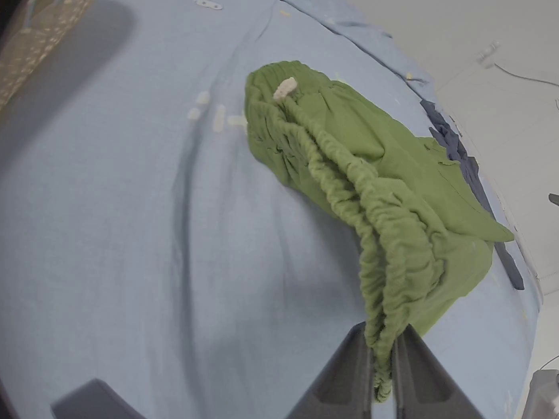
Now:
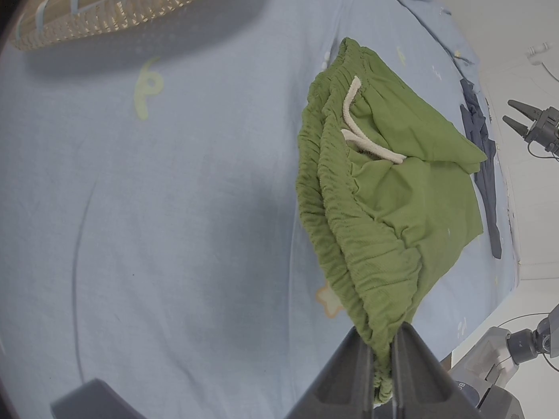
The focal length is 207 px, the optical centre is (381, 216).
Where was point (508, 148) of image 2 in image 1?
[490, 160]
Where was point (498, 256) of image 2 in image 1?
[520, 287]
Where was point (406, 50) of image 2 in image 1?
[347, 76]
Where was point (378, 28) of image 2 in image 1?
[302, 55]
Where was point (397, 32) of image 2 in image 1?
[331, 59]
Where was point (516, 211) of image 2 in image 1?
[517, 223]
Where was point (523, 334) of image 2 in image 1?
out of view
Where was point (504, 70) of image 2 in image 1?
[459, 82]
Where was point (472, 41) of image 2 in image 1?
[421, 64]
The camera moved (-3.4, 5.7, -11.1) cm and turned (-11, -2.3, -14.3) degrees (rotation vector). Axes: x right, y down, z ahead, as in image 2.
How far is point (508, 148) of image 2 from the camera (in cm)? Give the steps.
In image 1: (490, 160)
Lens distortion: too large to triangulate
Depth by eye ≈ 101.3 cm
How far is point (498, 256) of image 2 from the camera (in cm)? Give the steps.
In image 1: (520, 287)
Lens distortion: too large to triangulate
Depth by eye ≈ 60.1 cm
